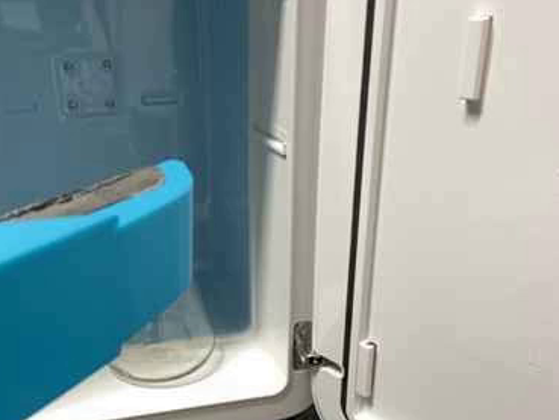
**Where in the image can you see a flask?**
(171, 349)

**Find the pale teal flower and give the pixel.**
This image doesn't seem to have a pale teal flower in it.

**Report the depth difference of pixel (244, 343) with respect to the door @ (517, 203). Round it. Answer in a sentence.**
My estimate is 18 centimeters.

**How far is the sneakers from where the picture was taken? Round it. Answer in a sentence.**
No sneakers in view, so I can't say.

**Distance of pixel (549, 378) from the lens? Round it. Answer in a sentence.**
It's about 30 centimeters away.

